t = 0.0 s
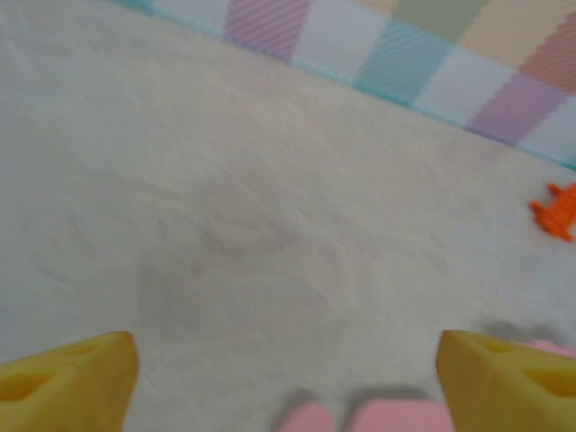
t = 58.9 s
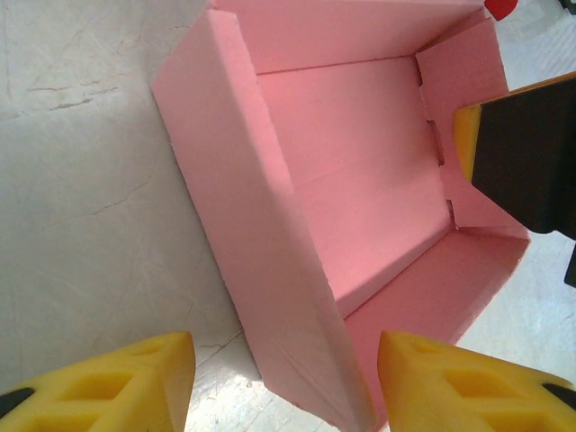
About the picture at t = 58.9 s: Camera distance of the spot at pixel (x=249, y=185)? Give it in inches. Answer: Roughly 3.1 inches
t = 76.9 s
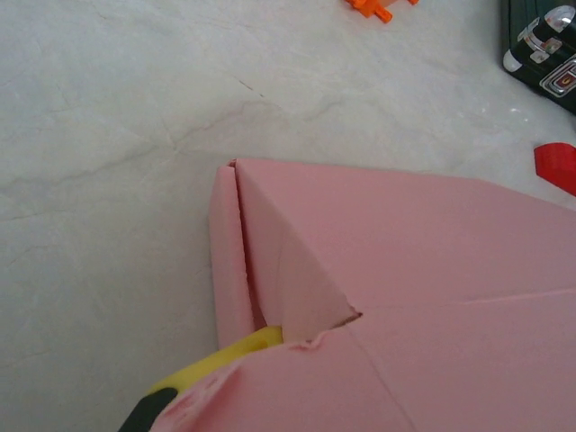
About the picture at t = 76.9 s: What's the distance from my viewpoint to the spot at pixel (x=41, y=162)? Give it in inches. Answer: Roughly 6.2 inches
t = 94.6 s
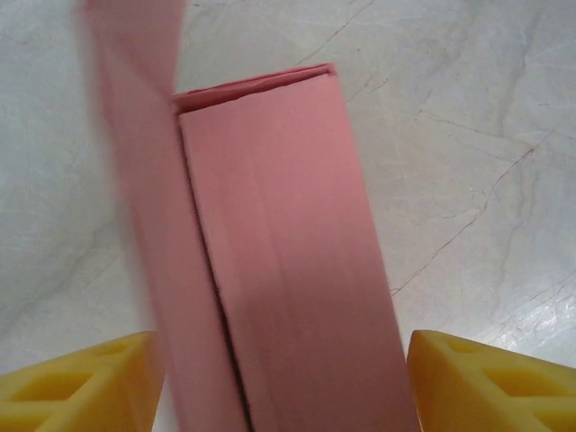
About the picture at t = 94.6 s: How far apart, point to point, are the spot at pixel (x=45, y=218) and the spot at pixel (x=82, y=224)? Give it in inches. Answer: Roughly 0.9 inches
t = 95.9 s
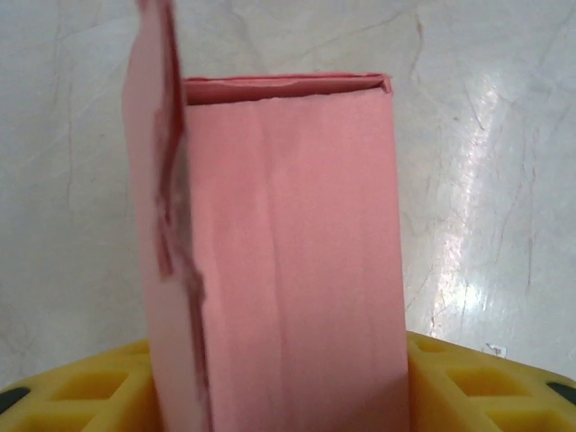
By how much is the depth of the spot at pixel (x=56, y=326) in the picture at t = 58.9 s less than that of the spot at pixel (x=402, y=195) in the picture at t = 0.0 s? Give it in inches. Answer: 10.8 inches
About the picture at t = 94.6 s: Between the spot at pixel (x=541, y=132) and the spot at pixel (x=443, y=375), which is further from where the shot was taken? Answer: The spot at pixel (x=541, y=132)
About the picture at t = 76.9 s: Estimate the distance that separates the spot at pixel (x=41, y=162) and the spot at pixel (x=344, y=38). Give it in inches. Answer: Roughly 9.2 inches
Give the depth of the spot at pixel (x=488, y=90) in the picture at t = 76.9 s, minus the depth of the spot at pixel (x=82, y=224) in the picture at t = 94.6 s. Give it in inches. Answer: 5.1 inches
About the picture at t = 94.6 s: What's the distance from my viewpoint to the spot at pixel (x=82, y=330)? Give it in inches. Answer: Roughly 7.7 inches
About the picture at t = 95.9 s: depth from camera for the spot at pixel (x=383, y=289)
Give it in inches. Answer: Roughly 2.5 inches
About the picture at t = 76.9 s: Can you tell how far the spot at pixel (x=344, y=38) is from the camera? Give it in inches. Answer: Roughly 11.1 inches
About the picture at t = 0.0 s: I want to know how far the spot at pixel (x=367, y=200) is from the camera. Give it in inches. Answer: Roughly 13.4 inches
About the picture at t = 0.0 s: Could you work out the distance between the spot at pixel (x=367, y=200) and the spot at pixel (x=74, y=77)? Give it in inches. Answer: Roughly 11.4 inches
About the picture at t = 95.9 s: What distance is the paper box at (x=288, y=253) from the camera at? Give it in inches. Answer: Roughly 2.3 inches
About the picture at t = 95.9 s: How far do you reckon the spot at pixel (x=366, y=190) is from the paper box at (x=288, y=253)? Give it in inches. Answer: Roughly 0.7 inches
